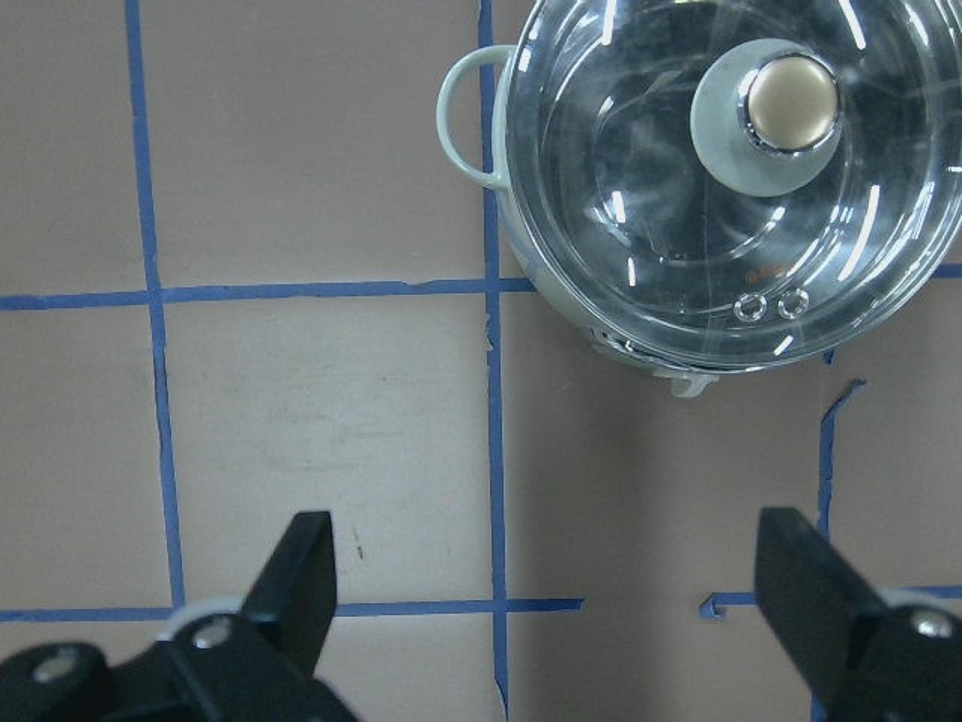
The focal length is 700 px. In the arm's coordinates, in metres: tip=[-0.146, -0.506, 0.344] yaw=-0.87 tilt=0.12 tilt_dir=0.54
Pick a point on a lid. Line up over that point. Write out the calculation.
Lid: at (737, 172)
Spot straight below the gripper: (512, 371)
Gap right in the picture ≈ 0.097 m
Gap up in the picture ≈ 0.106 m
Picture right, in the arm's axes = (cos(yaw), sin(yaw)) = (cos(-0.87), sin(-0.87)) = (0.645, -0.764)
Picture up, in the arm's axes = (-sin(yaw), cos(yaw)) = (0.764, 0.645)
Move = gap right * picture right + gap up * picture up = 0.097 * (0.645, -0.764) + 0.106 * (0.764, 0.645) = (0.144, -0.006) m
Goal = tip + move = (-0.146, -0.506) + (0.144, -0.006) = (-0.002, -0.512) m
Distance to move = sqrt(0.144^2 + (-0.006)^2) = 0.144 m
Lined up before the move (within 0.02 m)? 0.144 >= 0.02, so no
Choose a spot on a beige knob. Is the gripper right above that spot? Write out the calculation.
Beige knob: at (792, 94)
Spot straight below the gripper: (512, 371)
Gap right in the picture ≈ 0.113 m
Gap up in the picture ≈ 0.135 m
Picture right, in the arm's axes = (cos(yaw), sin(yaw)) = (cos(-0.87), sin(-0.87)) = (0.645, -0.764)
Picture up, in the arm's axes = (-sin(yaw), cos(yaw)) = (0.764, 0.645)
Move = gap right * picture right + gap up * picture up = 0.113 * (0.645, -0.764) + 0.135 * (0.764, 0.645) = (0.176, 0.001) m
Goal = tip + move = (-0.146, -0.506) + (0.176, 0.001) = (0.030, -0.505) m
Distance to move = sqrt(0.176^2 + 0.001^2) = 0.176 m
Lined up (within 0.02 m)? 0.176 >= 0.02, so no
